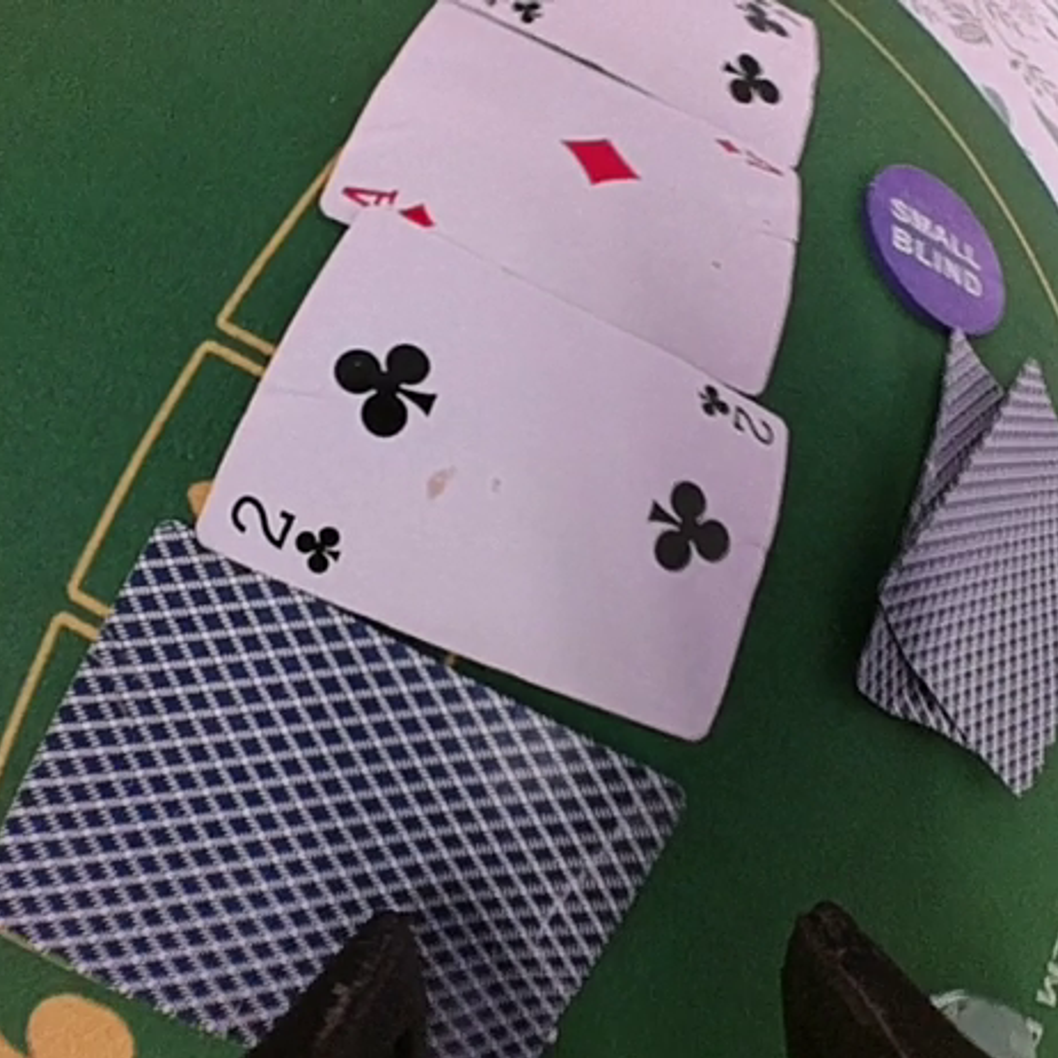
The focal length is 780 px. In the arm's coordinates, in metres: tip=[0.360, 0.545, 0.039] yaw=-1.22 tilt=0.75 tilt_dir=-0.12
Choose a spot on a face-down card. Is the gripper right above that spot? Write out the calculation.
Face-down card: at (317, 802)
Going straight down, the gripper lands at: (560, 915)
Offset right in the picture ≈ -0.036 m
Offset up in the picture ≈ 0.018 m
Picture right, in the arm's axes = (cos(yaw), sin(yaw)) = (cos(-1.22), sin(-1.22)) = (0.344, -0.939)
Picture up, in the arm's axes = (-sin(yaw), cos(yaw)) = (0.939, 0.344)
Move = offset right · picture right + offset up · picture up = -0.036 · (0.344, -0.939) + 0.018 · (0.939, 0.344) = (0.005, 0.040) m
Goal = tip + move = (0.360, 0.545) + (0.005, 0.040) = (0.365, 0.585) m
Length of the move = √(0.005² + 0.040²) = 0.040 m
Lined up (within 0.02 m)? 0.040 ≥ 0.02, so no
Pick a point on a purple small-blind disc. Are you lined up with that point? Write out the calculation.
Purple small-blind disc: at (933, 243)
Going straight down, the gripper lands at: (560, 915)
Offset right in the picture ≈ 0.094 m
Offset up in the picture ≈ 0.135 m
Picture right, in the arm's axes = (cos(yaw), sin(yaw)) = (cos(-1.22), sin(-1.22)) = (0.344, -0.939)
Picture up, in the arm's axes = (-sin(yaw), cos(yaw)) = (0.939, 0.344)
Move = offset right · picture right + offset up · picture up = 0.094 · (0.344, -0.939) + 0.135 · (0.939, 0.344) = (0.159, -0.042) m
Goal = tip + move = (0.360, 0.545) + (0.159, -0.042) = (0.519, 0.503) m
Length of the move = √(0.159² + (-0.042)²) = 0.164 m
Lined up (within 0.02 m)? 0.164 ≥ 0.02, so no
